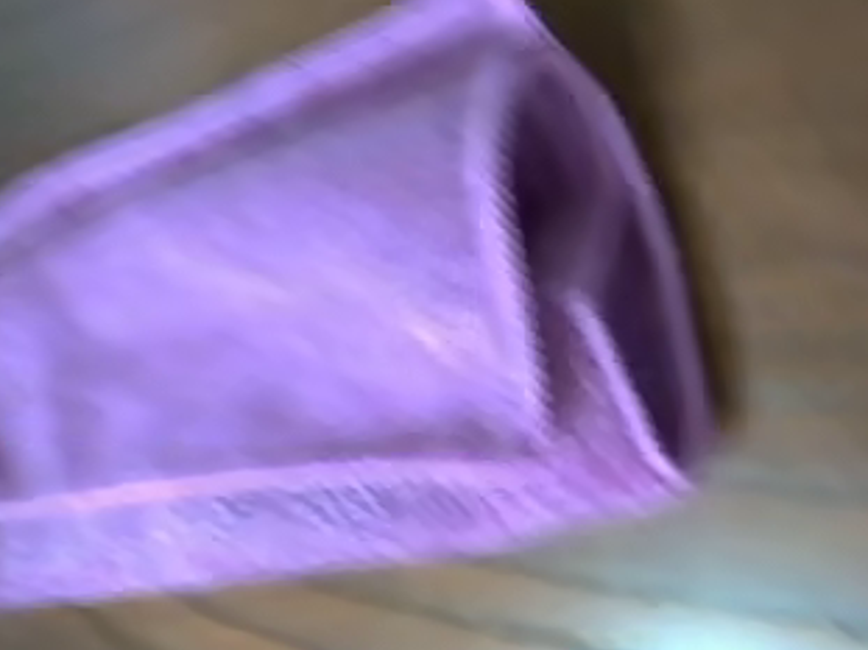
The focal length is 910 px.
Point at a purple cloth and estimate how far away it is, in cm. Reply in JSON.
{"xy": [294, 344], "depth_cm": 20.3}
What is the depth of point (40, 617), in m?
0.286
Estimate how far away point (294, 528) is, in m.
0.219
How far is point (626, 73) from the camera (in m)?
0.175
